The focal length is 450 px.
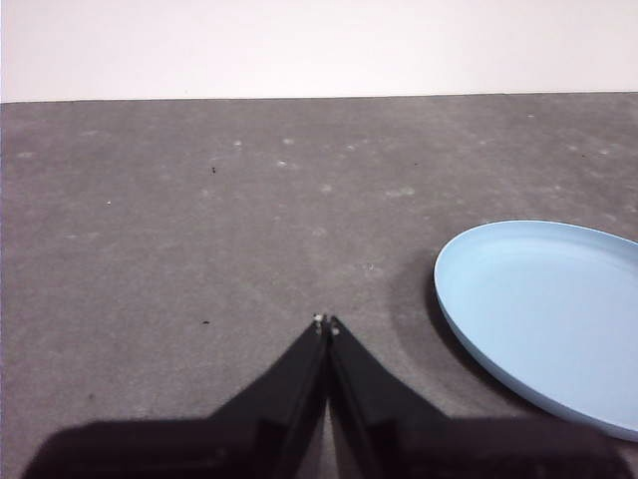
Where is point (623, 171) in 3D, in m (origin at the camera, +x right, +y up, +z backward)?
(0.360, 0.084, -0.551)

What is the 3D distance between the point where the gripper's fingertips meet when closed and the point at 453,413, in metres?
0.151

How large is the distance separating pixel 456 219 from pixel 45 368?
347 mm

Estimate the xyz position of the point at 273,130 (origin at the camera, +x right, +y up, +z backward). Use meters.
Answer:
(-0.072, 0.151, -0.619)

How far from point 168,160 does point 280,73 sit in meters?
0.297

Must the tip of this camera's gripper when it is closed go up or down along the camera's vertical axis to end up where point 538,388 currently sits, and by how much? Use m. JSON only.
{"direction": "down", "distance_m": 0.050}

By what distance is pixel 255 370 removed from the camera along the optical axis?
0.266 meters

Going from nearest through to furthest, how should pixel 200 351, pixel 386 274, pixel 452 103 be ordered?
pixel 200 351, pixel 386 274, pixel 452 103

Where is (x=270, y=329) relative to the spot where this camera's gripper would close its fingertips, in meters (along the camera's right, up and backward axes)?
(-0.036, -0.032, -0.162)

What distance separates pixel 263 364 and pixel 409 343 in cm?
9.3

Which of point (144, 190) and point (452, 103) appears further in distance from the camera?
point (452, 103)

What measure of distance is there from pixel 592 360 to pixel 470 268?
100mm

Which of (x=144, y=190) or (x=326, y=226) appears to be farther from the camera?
(x=144, y=190)

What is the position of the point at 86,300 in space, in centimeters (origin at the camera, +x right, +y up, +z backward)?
(-16.5, -4.2, -31.2)

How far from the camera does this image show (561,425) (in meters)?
0.056

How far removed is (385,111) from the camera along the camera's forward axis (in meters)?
0.716

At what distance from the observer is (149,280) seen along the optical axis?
33.3 centimetres

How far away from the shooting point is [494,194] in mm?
483

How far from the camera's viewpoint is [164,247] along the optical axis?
0.370 m

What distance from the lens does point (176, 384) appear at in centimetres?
25.6

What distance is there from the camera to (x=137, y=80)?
2.285 feet

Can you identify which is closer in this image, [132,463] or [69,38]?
[132,463]

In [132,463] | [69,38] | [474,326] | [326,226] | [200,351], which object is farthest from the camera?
[69,38]

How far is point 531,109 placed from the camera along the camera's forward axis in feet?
2.465

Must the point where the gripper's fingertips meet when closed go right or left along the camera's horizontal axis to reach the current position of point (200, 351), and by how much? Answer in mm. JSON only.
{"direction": "left", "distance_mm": 77}

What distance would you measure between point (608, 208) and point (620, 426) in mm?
309

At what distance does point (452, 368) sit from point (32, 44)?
713mm
